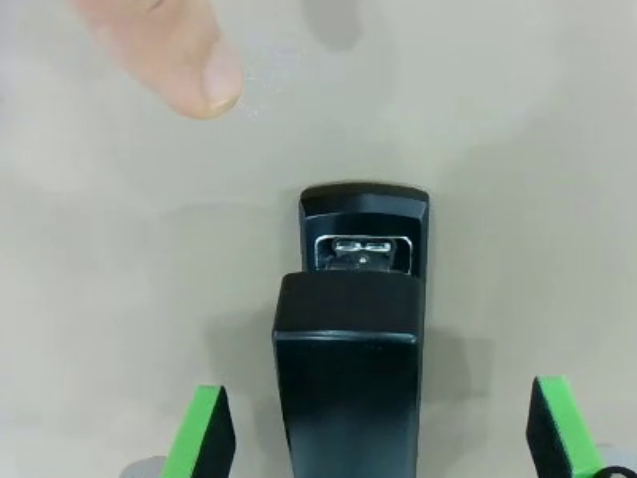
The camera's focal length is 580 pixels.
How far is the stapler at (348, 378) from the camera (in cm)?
11.1
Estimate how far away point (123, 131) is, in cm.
14.5
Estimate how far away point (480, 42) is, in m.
0.13
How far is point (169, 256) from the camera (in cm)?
15.8
